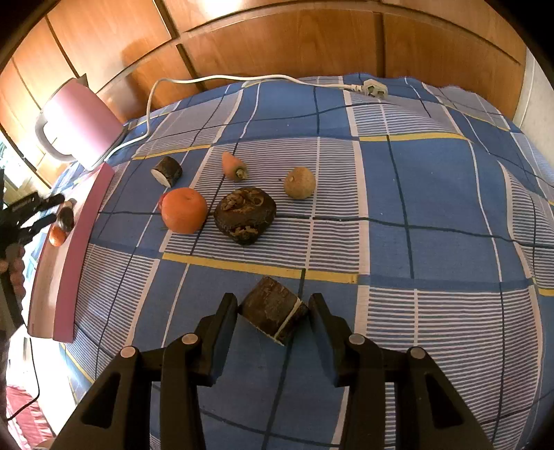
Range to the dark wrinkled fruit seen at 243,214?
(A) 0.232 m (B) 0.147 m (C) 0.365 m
B
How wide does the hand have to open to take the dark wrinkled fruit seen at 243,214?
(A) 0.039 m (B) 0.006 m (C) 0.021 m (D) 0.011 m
A
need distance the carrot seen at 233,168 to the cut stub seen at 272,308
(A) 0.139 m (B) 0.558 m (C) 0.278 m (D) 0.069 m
A
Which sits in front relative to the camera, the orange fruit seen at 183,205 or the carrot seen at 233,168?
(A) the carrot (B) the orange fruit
B
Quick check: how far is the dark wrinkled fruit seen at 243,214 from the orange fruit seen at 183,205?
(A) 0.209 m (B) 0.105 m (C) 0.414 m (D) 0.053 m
D
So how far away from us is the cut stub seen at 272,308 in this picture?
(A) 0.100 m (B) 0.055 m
A
